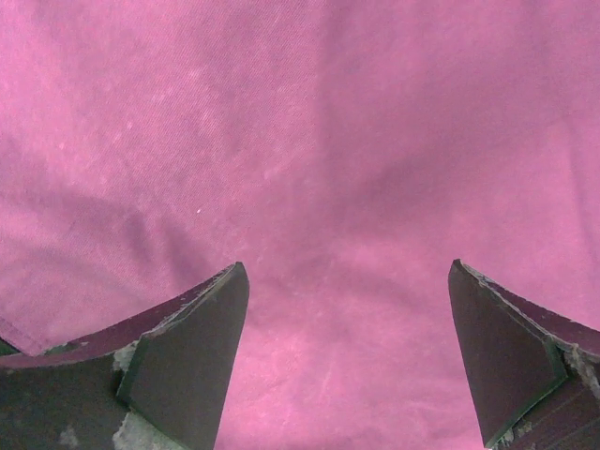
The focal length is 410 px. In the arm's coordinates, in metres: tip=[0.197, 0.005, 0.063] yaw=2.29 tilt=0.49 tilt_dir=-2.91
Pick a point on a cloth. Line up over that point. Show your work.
Cloth: pixel (340, 142)
Going straight down, the gripper lands at: (321, 212)
Error right in the picture ~ 0.009 m
Error up in the picture ~ 0.033 m
Picture right, in the arm's axes = (cos(yaw), sin(yaw)) = (cos(2.29), sin(2.29)) = (-0.659, 0.752)
Picture up, in the arm's axes = (-sin(yaw), cos(yaw)) = (-0.752, -0.659)
Move = error right * picture right + error up * picture up = 0.009 * (-0.659, 0.752) + 0.033 * (-0.752, -0.659) = (-0.031, -0.015) m
Target = tip + move = (0.197, 0.005) + (-0.031, -0.015) = (0.166, -0.010) m
Distance to move = sqrt((-0.031)**2 + (-0.015)**2) = 0.034 m
Lined up before the move (within 0.02 m)? 0.034 >= 0.02, so no
